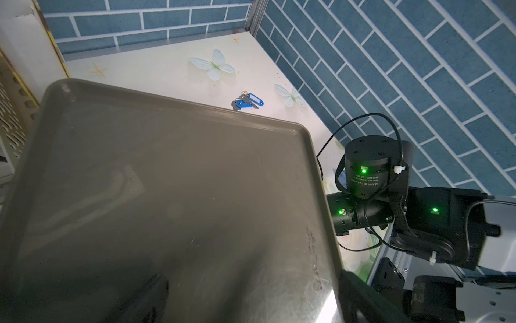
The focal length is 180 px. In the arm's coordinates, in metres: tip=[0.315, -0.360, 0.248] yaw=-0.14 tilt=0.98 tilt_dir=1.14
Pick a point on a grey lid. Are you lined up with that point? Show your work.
Grey lid: pixel (176, 189)
Going straight down, the gripper lands at: (236, 274)
Gap right in the picture ≈ -0.045 m
Gap up in the picture ≈ 0.048 m
Picture right, in the arm's axes = (cos(yaw), sin(yaw)) = (cos(-0.14), sin(-0.14)) = (0.990, -0.140)
Picture up, in the arm's axes = (-sin(yaw), cos(yaw)) = (0.140, 0.990)
Move = gap right · picture right + gap up · picture up = -0.045 · (0.990, -0.140) + 0.048 · (0.140, 0.990) = (-0.038, 0.054) m
New position = tip + move = (0.315, -0.360) + (-0.038, 0.054) = (0.277, -0.306) m
Distance to move = √((-0.038)² + 0.054²) = 0.066 m
Lined up (within 0.02 m)? 0.066 ≥ 0.02, so no
